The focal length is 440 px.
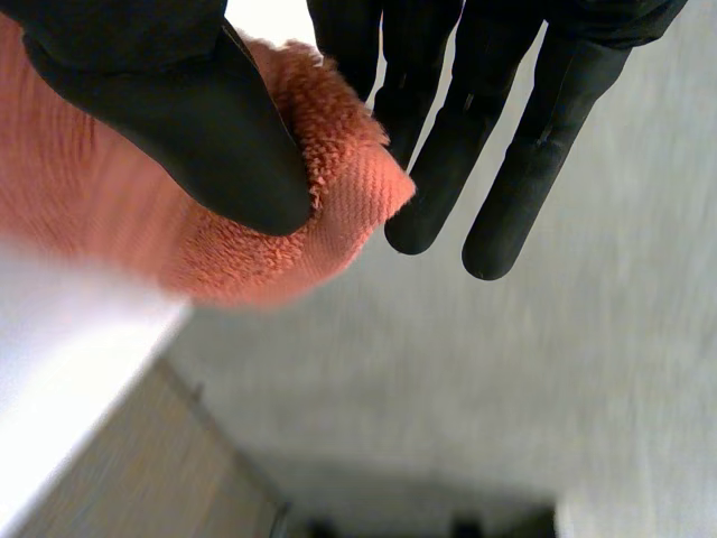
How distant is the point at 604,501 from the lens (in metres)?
1.02

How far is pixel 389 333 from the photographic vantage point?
0.87 meters

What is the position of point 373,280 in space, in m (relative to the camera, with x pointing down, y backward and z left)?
(0.028, -0.798, -0.034)

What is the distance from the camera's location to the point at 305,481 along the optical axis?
1.30m

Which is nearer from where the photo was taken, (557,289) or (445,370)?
(557,289)

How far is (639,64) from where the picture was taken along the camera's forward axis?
519mm

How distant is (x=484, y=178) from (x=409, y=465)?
2.610ft

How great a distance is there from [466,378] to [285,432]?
1.771 feet

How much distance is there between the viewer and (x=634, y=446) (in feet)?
2.92

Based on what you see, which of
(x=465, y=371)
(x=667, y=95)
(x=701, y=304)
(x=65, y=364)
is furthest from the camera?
(x=465, y=371)

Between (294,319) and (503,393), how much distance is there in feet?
1.47

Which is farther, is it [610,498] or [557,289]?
[610,498]

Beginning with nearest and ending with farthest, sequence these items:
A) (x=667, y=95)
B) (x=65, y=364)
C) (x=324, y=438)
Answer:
(x=65, y=364) < (x=667, y=95) < (x=324, y=438)

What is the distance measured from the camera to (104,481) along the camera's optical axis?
91.0 centimetres

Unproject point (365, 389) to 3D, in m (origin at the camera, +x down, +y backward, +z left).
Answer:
(0.276, -0.983, -0.025)

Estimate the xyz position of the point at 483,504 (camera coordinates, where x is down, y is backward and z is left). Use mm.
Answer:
(627, -1145, -337)

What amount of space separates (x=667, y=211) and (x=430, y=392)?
550mm

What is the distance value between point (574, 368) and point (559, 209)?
334mm

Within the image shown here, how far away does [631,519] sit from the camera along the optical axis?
1035 mm

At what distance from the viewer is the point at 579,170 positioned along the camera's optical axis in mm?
605

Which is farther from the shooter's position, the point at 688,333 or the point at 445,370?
the point at 445,370

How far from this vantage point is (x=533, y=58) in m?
0.54

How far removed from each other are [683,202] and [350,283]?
52.1 cm
